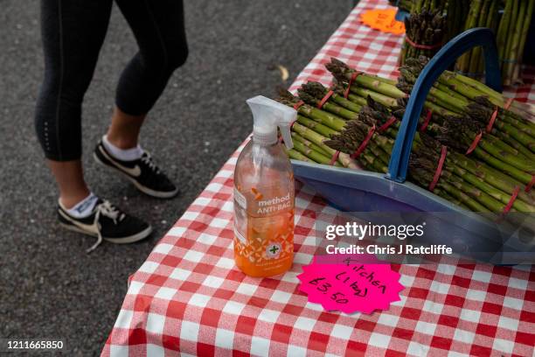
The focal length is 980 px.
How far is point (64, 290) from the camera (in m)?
2.388
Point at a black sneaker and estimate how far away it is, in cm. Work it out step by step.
Position in the image: (106, 224)
Opposite edges: (58, 216), (151, 231)
Apparent size = √((151 - 58)² + (231 - 216)²) = 94 px
True size ≈ 24.1 cm
Depth = focal length × true size / apparent size = 980 × 24.1 / 94 = 251.3 cm
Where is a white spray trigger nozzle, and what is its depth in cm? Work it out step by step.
Position in the image: (271, 121)
Opposite edges: (254, 97), (291, 148)
Apparent size = √((291 - 254)² + (148 - 97)²) = 63 px
True size ≈ 8.4 cm
Depth = focal length × true size / apparent size = 980 × 8.4 / 63 = 130.7 cm
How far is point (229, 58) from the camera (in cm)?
362.4
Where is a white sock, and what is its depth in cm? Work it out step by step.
Position in the image: (121, 151)
Opposite edges: (102, 143), (141, 156)
Apparent size = √((141 - 102)² + (156 - 143)²) = 41 px
True size ≈ 11.0 cm
Depth = focal length × true size / apparent size = 980 × 11.0 / 41 = 262.9 cm
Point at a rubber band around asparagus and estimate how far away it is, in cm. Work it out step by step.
Position in the image: (439, 168)
Opposite edges: (431, 191), (446, 146)
Apparent size = √((446 - 431)² + (191 - 146)²) = 47 px
True size ≈ 7.0 cm
Depth = focal length × true size / apparent size = 980 × 7.0 / 47 = 146.0 cm
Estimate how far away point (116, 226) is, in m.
2.485
